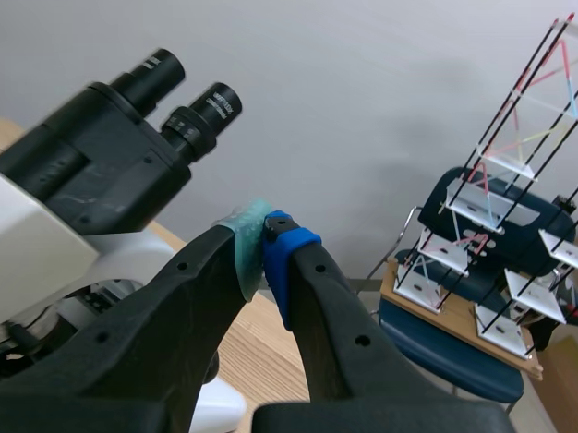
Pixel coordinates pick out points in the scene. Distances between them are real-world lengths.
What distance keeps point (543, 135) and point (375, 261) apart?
76.7 centimetres

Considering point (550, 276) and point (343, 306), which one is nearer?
point (343, 306)

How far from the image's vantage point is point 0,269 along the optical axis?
6.20 inches

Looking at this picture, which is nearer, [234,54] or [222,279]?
[222,279]

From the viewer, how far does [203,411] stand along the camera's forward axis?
376mm

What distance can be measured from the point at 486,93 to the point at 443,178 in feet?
0.99

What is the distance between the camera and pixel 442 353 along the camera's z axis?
3.288 feet

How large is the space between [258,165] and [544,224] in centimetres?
91.6

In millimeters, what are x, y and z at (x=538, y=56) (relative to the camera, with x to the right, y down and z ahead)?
(738, -473, 1038)

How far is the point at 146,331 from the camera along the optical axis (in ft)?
0.23

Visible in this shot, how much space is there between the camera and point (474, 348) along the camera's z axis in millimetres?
1054

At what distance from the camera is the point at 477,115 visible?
46.01 inches

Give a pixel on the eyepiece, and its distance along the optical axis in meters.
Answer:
[210, 110], 0.237 meters

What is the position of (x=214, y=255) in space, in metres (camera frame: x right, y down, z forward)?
(-0.019, 0.010, 0.095)

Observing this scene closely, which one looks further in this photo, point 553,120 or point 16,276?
point 553,120

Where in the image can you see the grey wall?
[365, 90]

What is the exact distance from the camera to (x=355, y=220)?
55.93 inches

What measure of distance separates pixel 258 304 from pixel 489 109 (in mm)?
1038

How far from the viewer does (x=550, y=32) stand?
987 mm
